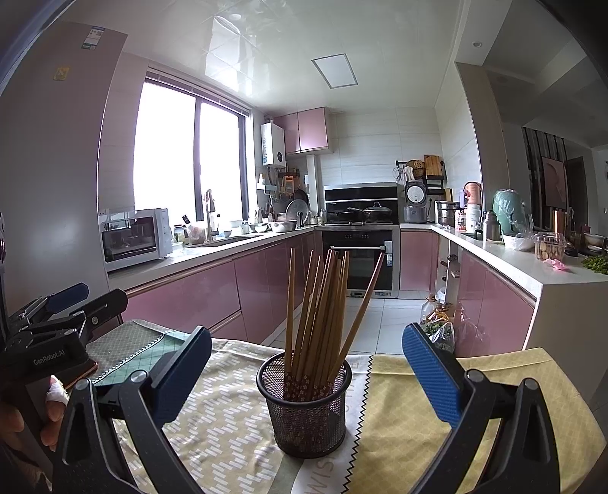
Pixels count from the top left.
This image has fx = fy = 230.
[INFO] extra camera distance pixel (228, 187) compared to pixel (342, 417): 2.07 metres
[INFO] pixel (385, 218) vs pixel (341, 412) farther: Pixel (385, 218)
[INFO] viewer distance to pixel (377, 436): 0.20 metres
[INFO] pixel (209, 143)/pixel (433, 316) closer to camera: Pixel (433, 316)
